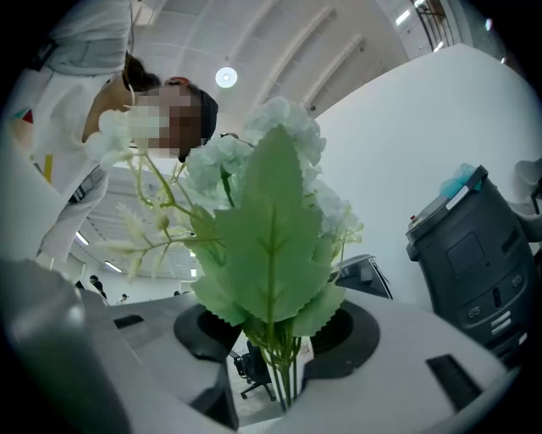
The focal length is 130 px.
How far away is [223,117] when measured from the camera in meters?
3.424

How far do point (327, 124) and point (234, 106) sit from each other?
3.463 metres

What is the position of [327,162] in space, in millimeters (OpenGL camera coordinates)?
(769, 786, -1656)

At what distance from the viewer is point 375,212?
1083 millimetres

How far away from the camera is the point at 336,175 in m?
1.518

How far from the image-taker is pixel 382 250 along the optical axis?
3.209 ft

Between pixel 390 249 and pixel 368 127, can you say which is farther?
pixel 368 127

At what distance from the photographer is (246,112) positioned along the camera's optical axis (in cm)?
357.6

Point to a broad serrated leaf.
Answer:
(269, 247)

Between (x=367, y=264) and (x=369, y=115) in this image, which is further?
(x=369, y=115)

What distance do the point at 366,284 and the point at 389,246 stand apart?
2.141 ft

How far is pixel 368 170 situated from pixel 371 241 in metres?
0.754

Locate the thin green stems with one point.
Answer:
[284,376]

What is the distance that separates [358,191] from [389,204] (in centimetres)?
36.2

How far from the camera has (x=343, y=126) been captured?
1448 mm

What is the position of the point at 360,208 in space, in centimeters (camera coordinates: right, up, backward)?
(94.0, 10.4, -122.6)

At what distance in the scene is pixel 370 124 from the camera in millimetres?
1115

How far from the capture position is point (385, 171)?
100.7 cm

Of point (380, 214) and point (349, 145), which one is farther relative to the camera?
point (349, 145)
